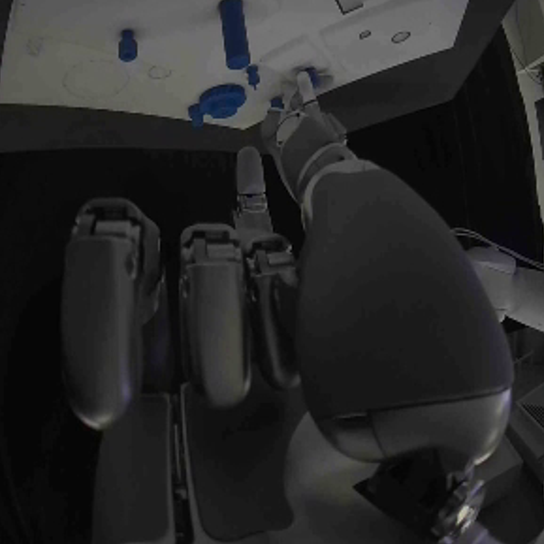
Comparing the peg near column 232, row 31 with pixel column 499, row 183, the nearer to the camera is the peg near column 232, row 31.
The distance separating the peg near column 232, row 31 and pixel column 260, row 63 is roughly 12.5 centimeters.
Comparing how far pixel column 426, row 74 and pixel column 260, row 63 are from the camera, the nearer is pixel column 260, row 63.
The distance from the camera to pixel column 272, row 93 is 32.8 centimeters.
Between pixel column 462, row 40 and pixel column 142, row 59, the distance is 40.3 centimeters.
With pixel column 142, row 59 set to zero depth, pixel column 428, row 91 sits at 26.4 centimeters.
